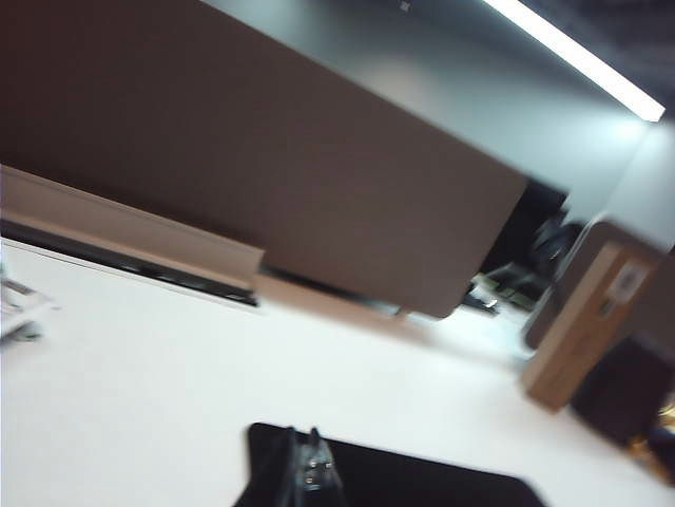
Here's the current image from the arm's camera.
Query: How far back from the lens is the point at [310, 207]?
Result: 76.6 cm
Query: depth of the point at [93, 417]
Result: 36.4 cm
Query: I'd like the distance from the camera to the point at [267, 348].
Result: 58.2 cm
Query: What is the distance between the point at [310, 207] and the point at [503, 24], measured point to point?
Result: 476.5 cm
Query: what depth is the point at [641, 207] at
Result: 531.3 cm
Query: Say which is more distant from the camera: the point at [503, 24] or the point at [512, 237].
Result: The point at [503, 24]
